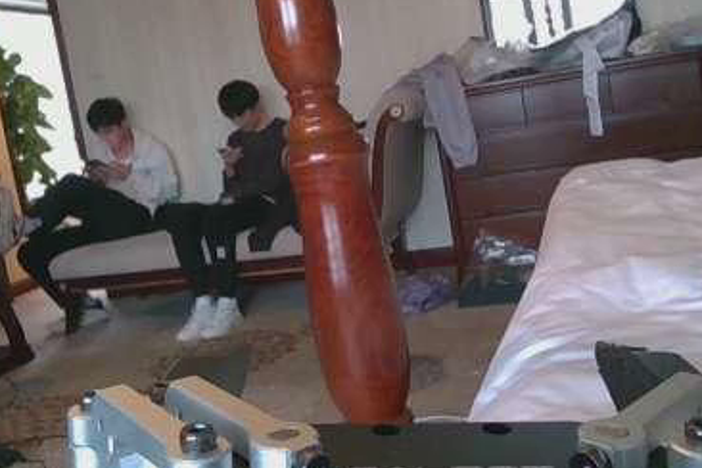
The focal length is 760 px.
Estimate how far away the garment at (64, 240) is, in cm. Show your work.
True size ≈ 55.5 cm
Edges: (31, 273), (115, 192)
Apparent size = √((115 - 31)² + (273 - 192)²) = 117 px
Depth = focal length · true size / apparent size = 760 · 55.5 / 117 = 360.5 cm
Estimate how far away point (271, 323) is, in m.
3.34
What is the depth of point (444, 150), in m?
3.31
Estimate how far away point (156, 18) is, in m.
4.17
